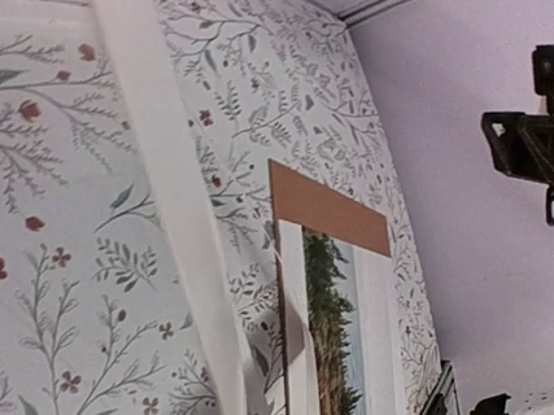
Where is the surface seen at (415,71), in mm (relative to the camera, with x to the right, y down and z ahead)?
(270, -263, 805)

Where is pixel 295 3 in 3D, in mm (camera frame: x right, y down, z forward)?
(32, -317, 640)

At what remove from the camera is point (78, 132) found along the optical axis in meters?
0.28

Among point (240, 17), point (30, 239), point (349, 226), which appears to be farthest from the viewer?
point (349, 226)

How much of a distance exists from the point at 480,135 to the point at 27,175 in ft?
2.45

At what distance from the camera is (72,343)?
0.763 feet

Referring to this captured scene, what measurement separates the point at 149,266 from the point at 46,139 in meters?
0.11

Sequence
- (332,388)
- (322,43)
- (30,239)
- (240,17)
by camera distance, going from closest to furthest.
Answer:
(30,239) → (332,388) → (240,17) → (322,43)

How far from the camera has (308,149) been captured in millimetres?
533

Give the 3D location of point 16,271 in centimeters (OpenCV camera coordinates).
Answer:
(-14.6, 3.5, 21.7)

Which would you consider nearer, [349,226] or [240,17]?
[240,17]

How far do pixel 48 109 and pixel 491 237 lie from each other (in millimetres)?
753

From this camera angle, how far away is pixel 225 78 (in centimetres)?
43.2

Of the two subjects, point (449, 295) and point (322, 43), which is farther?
point (449, 295)

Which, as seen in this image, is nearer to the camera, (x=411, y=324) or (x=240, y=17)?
(x=240, y=17)

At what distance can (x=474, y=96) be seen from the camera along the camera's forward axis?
2.473 feet

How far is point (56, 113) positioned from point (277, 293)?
0.826 ft

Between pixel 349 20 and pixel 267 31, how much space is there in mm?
377

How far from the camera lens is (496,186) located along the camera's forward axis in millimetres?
748

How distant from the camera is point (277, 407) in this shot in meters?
0.37

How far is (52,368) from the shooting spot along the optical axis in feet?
0.71

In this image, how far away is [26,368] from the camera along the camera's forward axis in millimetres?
205

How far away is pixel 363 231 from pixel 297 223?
0.563 ft
